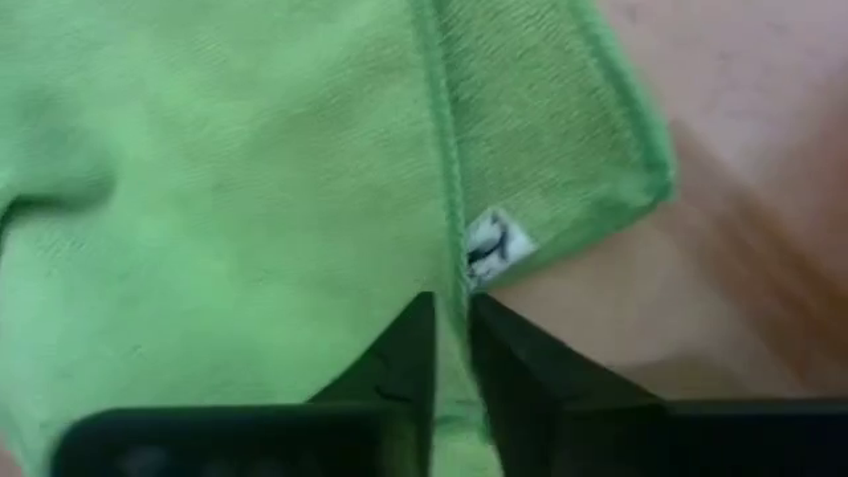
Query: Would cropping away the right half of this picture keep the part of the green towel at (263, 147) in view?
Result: yes
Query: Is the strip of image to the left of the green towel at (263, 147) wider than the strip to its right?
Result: no
